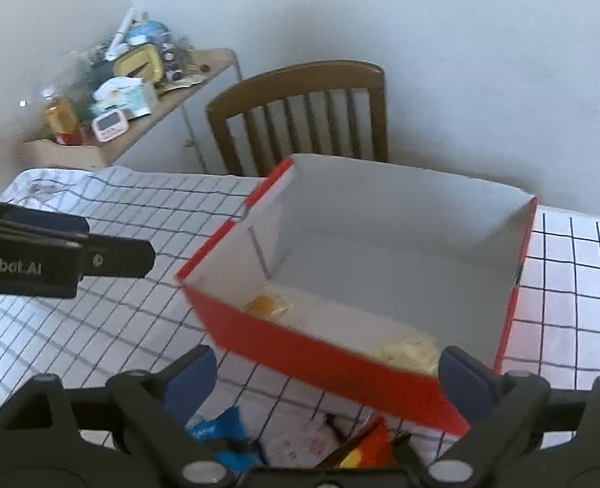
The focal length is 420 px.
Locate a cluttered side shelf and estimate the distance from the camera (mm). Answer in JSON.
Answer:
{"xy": [131, 91], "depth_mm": 920}

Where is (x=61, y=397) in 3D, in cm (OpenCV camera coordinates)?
(-5.1, 3.2, 7.4)

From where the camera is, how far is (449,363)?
11.2 centimetres

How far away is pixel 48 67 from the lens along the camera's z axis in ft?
2.87

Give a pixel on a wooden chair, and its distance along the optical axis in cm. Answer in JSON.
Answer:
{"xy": [310, 114], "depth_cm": 107.5}

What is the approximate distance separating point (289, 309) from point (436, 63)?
908 millimetres

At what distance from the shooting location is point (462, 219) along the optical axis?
41.6 cm

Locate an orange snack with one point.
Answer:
[264, 306]

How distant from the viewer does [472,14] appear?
0.89 m

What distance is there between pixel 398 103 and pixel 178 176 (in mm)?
717

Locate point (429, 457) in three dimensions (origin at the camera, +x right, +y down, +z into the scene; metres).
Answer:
(0.105, 0.176, 0.300)

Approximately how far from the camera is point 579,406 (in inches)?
2.84

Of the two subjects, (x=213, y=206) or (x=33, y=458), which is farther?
(x=213, y=206)

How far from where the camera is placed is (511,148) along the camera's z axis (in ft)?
3.62

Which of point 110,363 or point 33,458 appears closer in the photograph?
point 33,458

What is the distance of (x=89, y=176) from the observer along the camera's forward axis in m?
0.79

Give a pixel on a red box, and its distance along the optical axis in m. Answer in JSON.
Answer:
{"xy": [316, 361], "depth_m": 0.318}

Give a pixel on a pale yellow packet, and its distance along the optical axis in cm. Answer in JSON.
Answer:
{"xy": [411, 352], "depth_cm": 33.3}

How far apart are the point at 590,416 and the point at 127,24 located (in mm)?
1400

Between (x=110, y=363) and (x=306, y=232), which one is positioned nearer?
(x=110, y=363)

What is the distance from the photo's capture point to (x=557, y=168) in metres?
1.08

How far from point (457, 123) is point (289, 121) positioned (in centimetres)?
48.9
